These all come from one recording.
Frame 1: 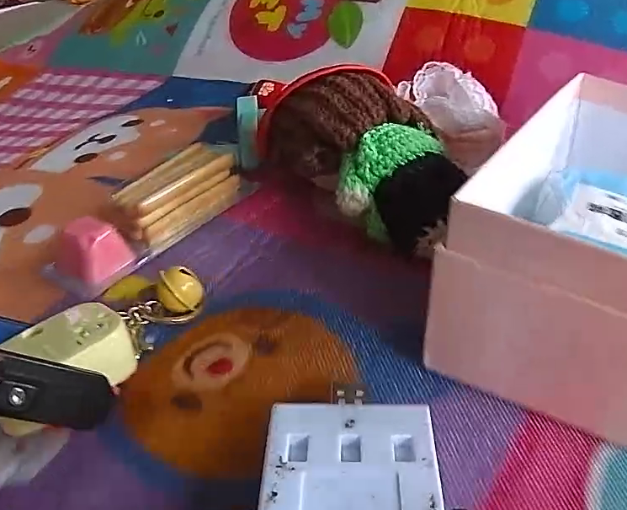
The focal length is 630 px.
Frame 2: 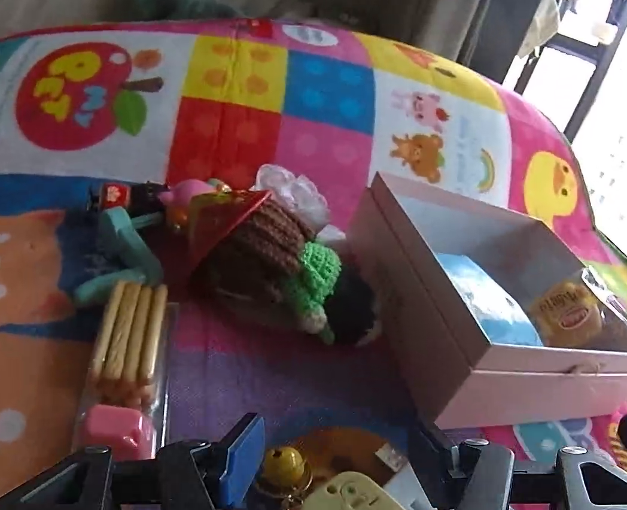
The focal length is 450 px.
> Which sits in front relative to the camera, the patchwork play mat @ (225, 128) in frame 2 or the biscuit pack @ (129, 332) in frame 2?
The biscuit pack.
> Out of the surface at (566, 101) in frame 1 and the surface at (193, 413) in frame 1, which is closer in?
The surface at (193, 413) in frame 1.
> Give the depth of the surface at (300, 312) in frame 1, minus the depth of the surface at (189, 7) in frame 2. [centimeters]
-54.8 centimetres.
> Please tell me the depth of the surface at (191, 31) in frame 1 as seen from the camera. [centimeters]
About 57.1 centimetres.
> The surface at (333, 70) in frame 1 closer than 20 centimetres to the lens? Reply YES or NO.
NO.
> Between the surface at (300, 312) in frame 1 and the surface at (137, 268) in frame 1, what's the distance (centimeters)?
About 8.5 centimetres.
